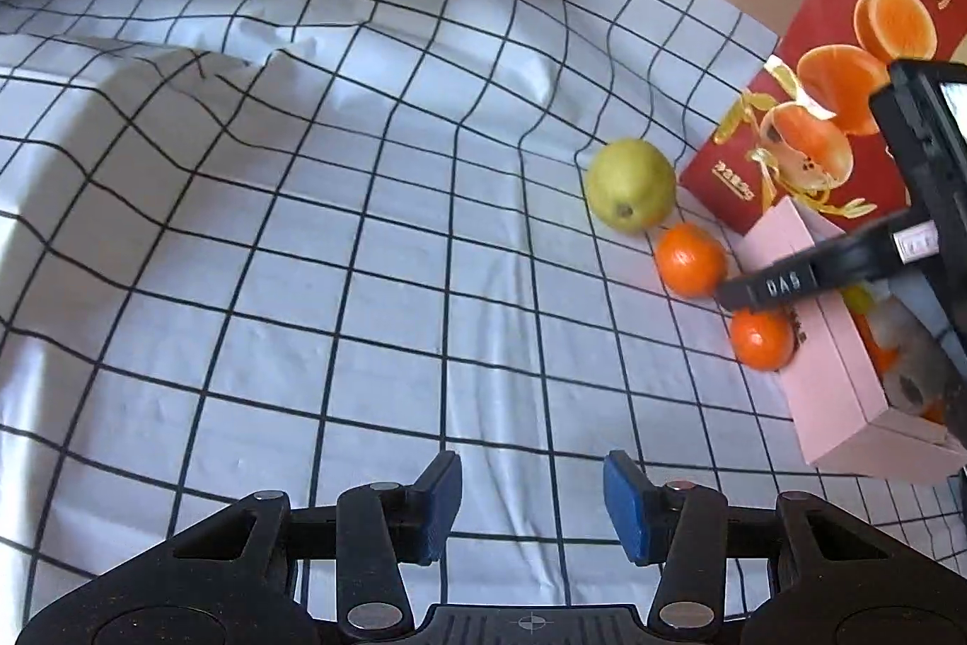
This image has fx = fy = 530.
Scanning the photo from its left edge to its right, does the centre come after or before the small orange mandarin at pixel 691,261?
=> Before
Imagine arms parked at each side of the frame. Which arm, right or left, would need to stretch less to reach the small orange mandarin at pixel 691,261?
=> Right
